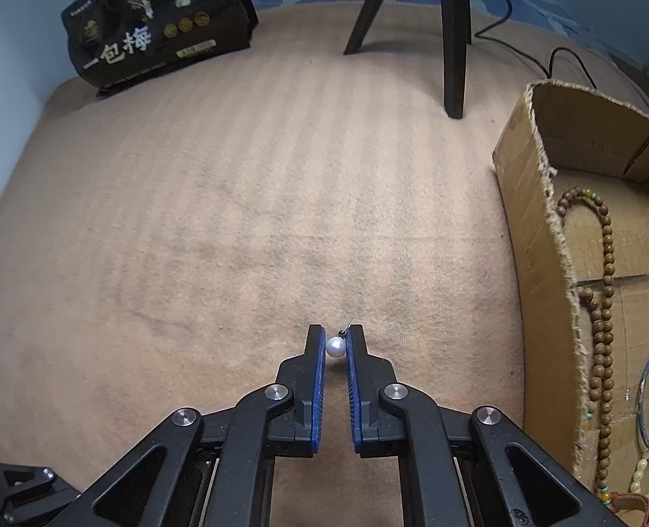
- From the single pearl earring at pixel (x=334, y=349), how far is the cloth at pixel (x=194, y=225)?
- 0.115 m
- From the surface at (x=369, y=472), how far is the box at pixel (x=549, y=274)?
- 0.113 m
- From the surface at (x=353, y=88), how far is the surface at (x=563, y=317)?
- 0.206 m
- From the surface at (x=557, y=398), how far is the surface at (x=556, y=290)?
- 0.038 m
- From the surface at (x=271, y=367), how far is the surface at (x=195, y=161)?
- 0.151 m
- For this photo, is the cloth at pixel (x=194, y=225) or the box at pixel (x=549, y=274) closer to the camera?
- the box
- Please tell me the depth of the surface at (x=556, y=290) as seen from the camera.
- 0.078 m
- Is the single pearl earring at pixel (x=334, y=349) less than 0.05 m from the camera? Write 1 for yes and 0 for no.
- 0
